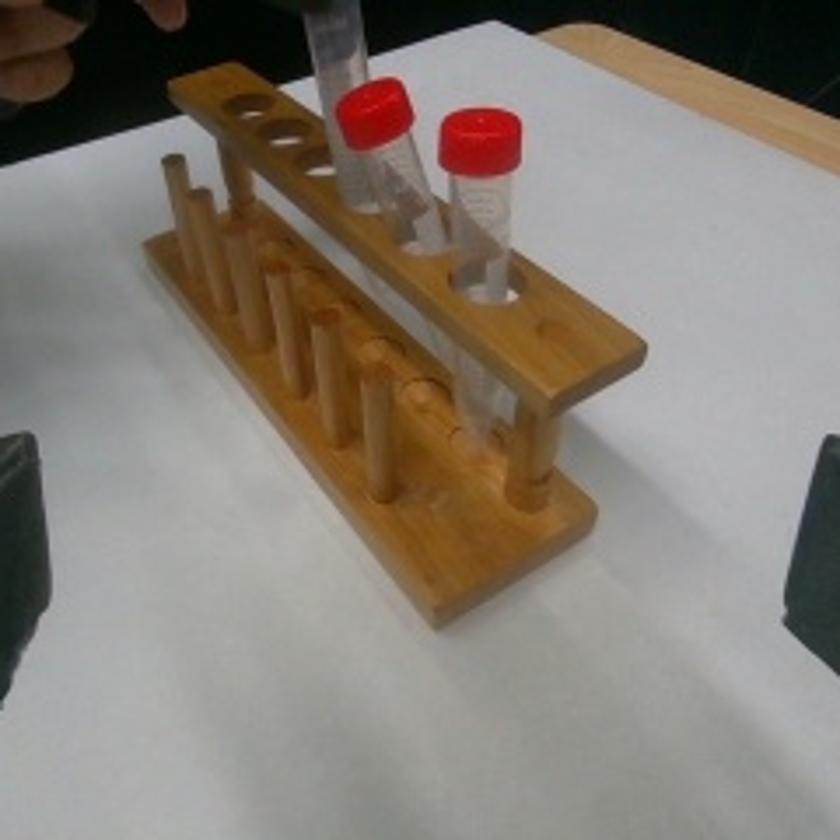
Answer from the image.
Along the camera's viewing axis, the red cap near (481, 131) is 188 mm out.
Along the camera's viewing axis, the wooden rack is 251 mm out.
The span of the red cap near (481, 131) from edge to edge is 19 mm.
